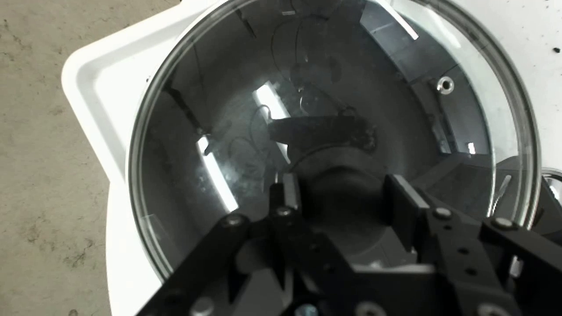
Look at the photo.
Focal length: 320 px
Q: Tell me how far into the scene the surface at <487, 281> sits, measured from the camera. In centimetres, please. Reply in plain English.
A: Close to 8 cm.
Q: Give an estimate of the distance between the lid near <372, 79> and the surface at <229, 20>. In centimetres, please. Reply in plain English.
A: Around 10 cm, point to point.
Q: Guess how far the lid near <372, 79> is from the lens. In centimetres, please. Reply in plain English.
A: About 20 cm from the camera.
Q: Give me the range from the camera to the surface at <229, 20>. In centimetres, please. Reply in plain English.
A: Somewhere near 20 cm.
Q: Depth-wise, which is further back, the surface at <351, 243> or the surface at <171, 215>? Reply in plain English.
A: Probably the surface at <171, 215>.
Q: Work out how far the surface at <533, 202> is from the camera's viewpoint. In centimetres, please. Reply in plain English.
A: The depth is 20 cm.
Q: How far into the scene is the surface at <488, 182>, counting from the camera? In centimetres, please. Reply in plain English.
A: Around 20 cm.
